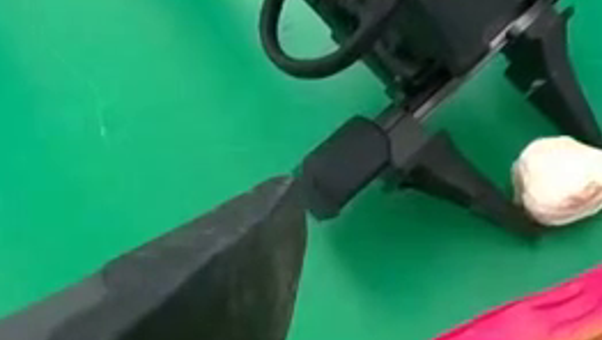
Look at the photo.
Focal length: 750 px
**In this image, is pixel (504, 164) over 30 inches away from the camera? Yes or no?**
no

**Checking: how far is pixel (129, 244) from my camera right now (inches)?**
approximately 17.1 inches

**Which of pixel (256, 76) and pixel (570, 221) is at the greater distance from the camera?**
pixel (256, 76)

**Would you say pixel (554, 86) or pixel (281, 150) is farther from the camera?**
pixel (281, 150)

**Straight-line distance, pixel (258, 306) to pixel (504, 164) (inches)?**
approximately 12.5 inches

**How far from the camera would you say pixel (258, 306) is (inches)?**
approximately 3.6 inches

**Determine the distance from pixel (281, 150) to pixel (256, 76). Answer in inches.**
approximately 2.4 inches

